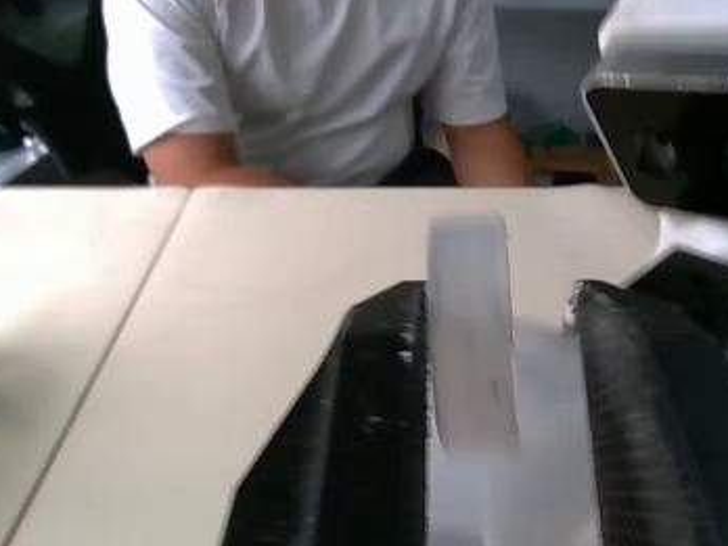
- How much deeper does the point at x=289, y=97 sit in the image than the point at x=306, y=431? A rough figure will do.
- The point at x=289, y=97 is farther by 0.87 metres.
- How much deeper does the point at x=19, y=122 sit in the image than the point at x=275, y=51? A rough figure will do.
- The point at x=19, y=122 is farther by 0.20 metres.
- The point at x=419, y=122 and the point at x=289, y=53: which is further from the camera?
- The point at x=419, y=122 is more distant.
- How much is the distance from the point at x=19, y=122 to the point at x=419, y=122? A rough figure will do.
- Somewhere around 0.53 metres.
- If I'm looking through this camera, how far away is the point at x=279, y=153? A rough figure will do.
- 0.99 metres, roughly.
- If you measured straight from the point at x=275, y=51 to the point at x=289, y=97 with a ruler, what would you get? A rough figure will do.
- I get 0.05 metres.
